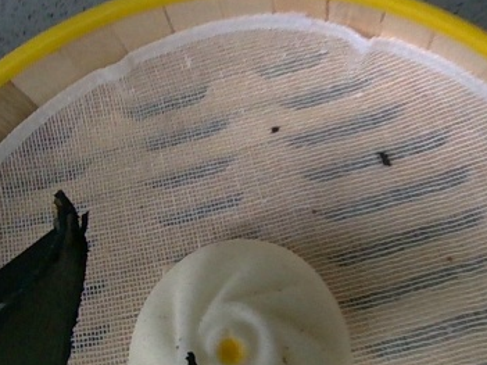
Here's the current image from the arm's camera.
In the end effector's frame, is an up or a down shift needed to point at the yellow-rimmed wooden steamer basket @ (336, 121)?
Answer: down
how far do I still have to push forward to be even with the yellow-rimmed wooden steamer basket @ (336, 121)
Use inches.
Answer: 3.3 inches
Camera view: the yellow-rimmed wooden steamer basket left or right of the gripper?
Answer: right
